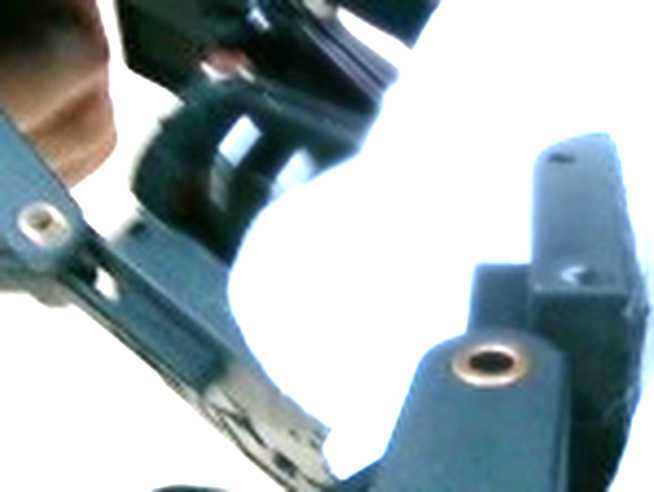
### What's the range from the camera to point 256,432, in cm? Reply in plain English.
About 15.1 cm from the camera.

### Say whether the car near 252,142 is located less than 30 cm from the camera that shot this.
Yes.

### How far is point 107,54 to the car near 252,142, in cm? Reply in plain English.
My estimate is 7.0 cm.

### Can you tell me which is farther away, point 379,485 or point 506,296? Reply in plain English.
Point 506,296, by depth.

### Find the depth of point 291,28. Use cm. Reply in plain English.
Point 291,28 sits about 15.6 cm away.

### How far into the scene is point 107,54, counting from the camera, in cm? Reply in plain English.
19.9 cm, roughly.

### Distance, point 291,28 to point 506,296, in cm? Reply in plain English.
They're about 8.6 cm apart.

